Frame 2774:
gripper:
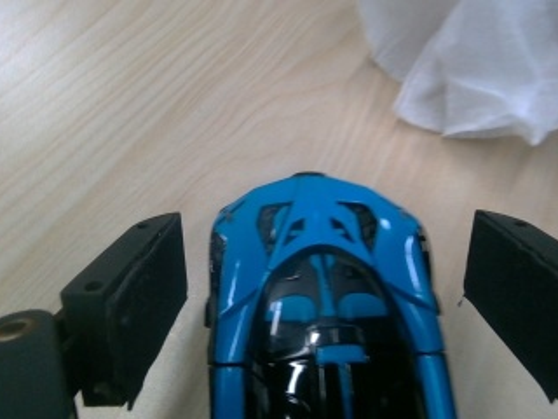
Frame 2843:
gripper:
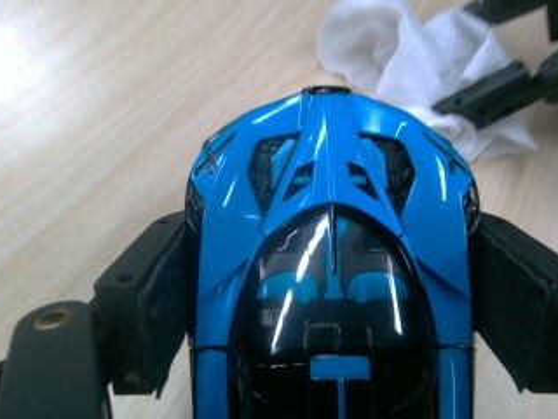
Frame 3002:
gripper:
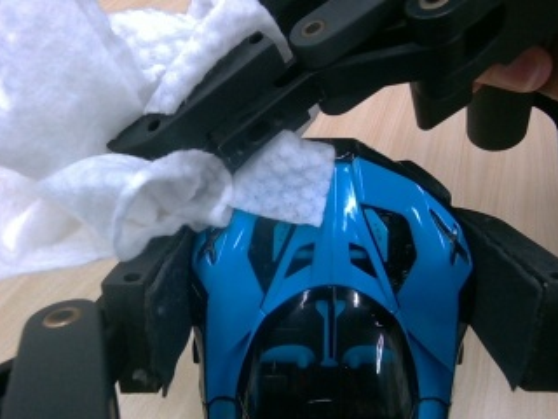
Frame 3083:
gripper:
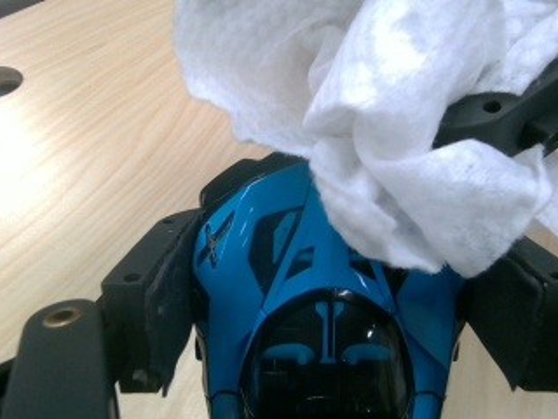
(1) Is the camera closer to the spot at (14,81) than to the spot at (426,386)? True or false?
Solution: false
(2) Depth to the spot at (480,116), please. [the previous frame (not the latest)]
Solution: 5.9 inches
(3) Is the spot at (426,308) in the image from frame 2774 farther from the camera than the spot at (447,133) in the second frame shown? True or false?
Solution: false
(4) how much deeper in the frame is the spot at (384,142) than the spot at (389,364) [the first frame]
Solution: 2.6 inches
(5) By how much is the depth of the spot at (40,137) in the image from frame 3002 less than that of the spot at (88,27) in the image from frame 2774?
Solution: 4.3 inches
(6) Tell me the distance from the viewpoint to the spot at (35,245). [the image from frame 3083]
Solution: 9.3 inches
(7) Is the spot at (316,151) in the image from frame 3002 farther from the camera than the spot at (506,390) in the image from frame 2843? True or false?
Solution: false
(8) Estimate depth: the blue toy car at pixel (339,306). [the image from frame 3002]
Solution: 2.9 inches
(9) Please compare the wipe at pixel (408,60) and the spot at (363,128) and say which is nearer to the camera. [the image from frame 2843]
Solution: the spot at (363,128)
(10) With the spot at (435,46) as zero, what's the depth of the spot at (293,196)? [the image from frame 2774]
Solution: -1.4 inches
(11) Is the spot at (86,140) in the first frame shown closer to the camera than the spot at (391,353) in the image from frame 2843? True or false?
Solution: false
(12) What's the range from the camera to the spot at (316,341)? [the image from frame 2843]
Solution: 2.6 inches
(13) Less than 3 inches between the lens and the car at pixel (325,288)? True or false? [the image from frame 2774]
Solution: false
